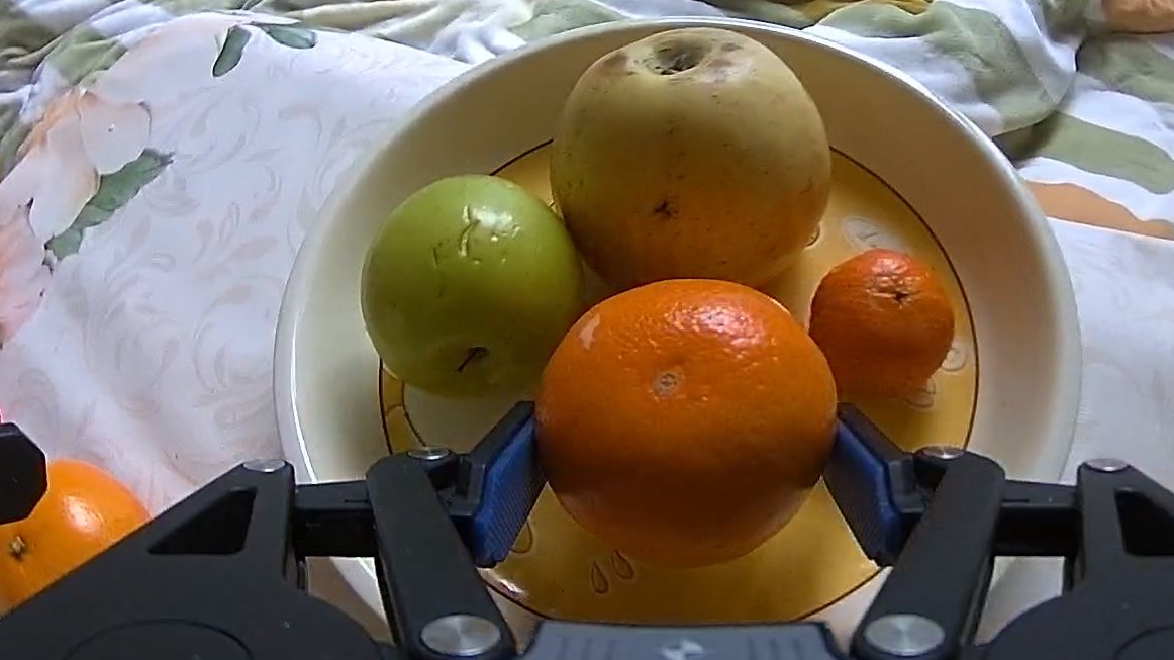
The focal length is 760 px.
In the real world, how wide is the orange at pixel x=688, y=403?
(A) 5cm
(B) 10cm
A
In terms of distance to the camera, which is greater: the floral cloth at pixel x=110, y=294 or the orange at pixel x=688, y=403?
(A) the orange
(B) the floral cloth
B
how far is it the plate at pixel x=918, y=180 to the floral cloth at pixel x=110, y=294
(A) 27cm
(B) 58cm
A
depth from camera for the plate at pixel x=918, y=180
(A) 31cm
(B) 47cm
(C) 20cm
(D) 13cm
C
